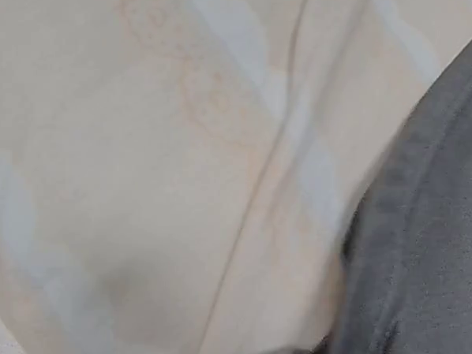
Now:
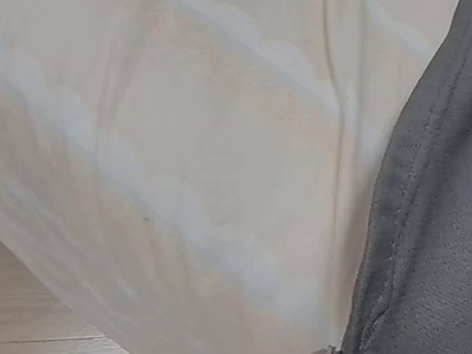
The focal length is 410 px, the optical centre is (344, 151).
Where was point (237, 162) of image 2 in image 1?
[100, 153]
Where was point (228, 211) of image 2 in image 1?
[65, 225]
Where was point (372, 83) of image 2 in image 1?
[343, 91]
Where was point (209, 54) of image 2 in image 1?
out of view
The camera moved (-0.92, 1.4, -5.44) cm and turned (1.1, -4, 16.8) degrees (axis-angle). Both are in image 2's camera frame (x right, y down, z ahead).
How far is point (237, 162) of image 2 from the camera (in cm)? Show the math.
Match in image 1: (100, 153)
Lens distortion: too large to triangulate
Depth by eye ≈ 14.5 cm
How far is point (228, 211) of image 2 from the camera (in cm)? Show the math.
Match in image 1: (65, 225)
Lens distortion: too large to triangulate
Depth by eye ≈ 13.9 cm
